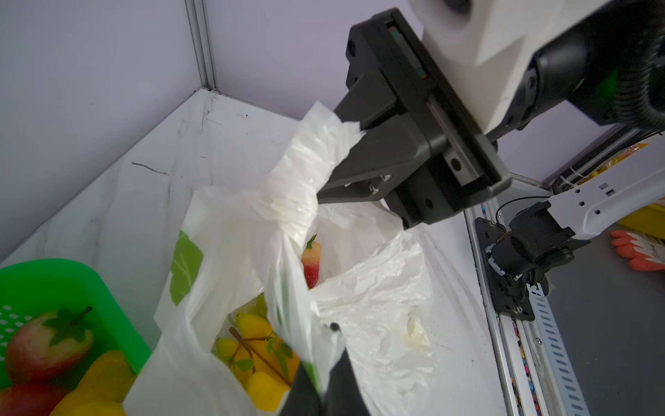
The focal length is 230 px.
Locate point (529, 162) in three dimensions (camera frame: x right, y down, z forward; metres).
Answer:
(0.565, -0.109, 0.651)

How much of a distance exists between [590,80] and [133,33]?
23.91 inches

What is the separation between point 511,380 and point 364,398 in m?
0.293

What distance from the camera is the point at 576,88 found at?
0.126m

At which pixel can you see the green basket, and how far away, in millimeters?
(90, 281), 230 millimeters

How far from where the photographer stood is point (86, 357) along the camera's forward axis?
0.828 feet

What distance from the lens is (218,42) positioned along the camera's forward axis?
1.899ft

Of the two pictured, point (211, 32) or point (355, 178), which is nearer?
point (355, 178)

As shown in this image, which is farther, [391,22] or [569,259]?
[569,259]

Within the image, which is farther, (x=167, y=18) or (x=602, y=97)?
(x=167, y=18)

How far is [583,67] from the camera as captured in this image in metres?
0.112

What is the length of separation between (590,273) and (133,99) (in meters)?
1.014

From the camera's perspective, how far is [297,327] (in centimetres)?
7.3

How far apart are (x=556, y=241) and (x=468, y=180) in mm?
374

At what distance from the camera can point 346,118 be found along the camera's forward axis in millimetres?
107

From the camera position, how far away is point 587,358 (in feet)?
1.312

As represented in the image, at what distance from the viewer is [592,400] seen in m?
0.362

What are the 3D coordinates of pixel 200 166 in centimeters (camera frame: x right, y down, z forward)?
(-24.7, -6.9, 46.0)
